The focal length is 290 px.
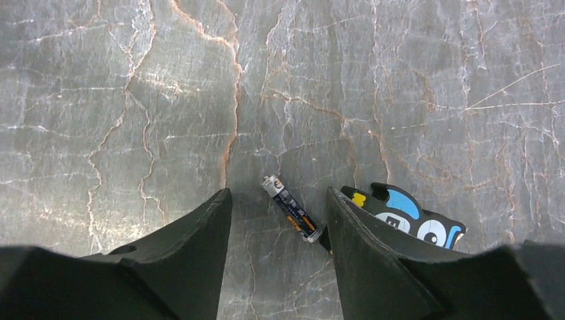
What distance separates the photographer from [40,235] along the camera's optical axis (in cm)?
14.2

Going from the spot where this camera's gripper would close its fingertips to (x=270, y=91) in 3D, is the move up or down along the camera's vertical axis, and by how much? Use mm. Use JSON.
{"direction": "up", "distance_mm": 55}

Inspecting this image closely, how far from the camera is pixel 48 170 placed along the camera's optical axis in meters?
0.142

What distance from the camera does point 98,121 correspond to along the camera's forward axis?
0.477 feet

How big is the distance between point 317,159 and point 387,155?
0.140 ft

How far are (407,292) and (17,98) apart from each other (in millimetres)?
184

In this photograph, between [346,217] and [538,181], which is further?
[538,181]

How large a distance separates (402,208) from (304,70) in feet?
0.301

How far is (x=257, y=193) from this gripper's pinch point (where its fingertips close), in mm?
14

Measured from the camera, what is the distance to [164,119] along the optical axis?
0.150 meters

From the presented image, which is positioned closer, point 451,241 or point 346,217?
point 346,217

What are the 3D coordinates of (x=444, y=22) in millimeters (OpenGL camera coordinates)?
(99, 84, -174)

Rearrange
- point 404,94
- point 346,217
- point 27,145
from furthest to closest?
point 404,94 → point 27,145 → point 346,217

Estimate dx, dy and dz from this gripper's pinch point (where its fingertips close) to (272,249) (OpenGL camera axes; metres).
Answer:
(-0.003, -0.032, -0.010)

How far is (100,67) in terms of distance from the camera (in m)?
0.145

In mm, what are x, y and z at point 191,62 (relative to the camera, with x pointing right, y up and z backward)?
(-47, 52, -152)

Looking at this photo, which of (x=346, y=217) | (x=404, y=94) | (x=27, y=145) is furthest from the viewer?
(x=404, y=94)

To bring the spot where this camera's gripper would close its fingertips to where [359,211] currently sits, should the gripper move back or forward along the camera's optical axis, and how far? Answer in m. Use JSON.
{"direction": "back", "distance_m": 0.042}

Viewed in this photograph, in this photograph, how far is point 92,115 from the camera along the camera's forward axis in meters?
0.145

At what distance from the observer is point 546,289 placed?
3.1 cm

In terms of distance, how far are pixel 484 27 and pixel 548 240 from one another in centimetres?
14.3

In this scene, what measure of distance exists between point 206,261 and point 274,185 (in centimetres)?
7.0

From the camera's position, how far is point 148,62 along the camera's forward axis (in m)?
0.149

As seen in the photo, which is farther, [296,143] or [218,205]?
[296,143]

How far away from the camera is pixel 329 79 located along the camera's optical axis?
163mm

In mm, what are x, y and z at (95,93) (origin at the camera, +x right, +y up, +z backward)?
(-94, 34, -145)
